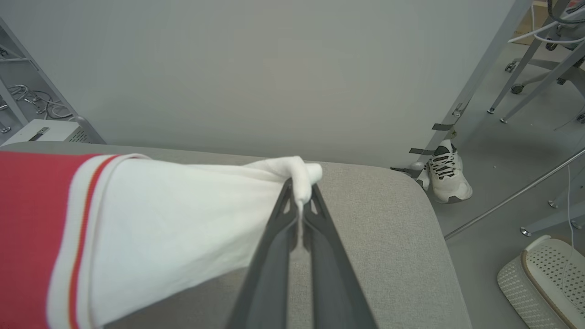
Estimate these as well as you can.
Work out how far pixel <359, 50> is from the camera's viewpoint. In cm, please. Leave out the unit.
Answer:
45.2
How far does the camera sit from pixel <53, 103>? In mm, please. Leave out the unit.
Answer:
1231
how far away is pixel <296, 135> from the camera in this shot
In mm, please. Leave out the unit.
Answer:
662
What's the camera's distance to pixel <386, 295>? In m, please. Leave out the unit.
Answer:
0.328
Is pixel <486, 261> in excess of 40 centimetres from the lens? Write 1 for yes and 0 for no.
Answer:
1
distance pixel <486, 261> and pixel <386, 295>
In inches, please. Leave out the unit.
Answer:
26.2
